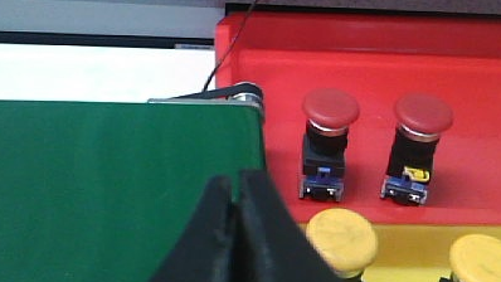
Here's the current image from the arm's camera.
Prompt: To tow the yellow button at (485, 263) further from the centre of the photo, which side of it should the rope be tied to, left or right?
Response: right

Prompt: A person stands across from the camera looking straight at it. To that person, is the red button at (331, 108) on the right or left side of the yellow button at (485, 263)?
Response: right

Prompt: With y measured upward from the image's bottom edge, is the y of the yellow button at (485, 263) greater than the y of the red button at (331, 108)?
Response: no

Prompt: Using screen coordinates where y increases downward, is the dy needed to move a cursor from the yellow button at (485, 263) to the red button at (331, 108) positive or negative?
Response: negative

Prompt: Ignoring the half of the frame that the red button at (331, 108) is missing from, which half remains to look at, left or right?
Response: right

